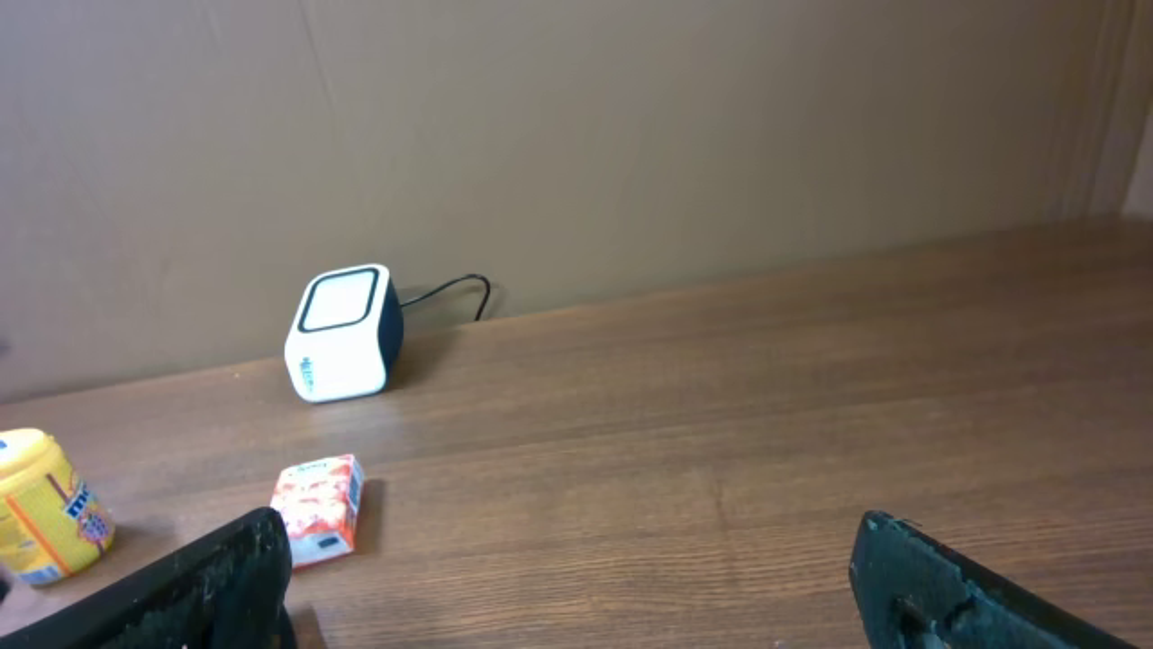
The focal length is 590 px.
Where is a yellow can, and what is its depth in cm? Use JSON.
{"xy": [58, 529], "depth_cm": 37.8}
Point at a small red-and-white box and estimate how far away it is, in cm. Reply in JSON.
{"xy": [317, 485], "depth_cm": 37.9}
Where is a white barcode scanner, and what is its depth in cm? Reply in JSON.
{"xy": [346, 334], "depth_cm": 52.4}
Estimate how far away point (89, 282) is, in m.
0.647
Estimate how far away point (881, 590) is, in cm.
8.6
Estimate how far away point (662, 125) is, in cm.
56.7
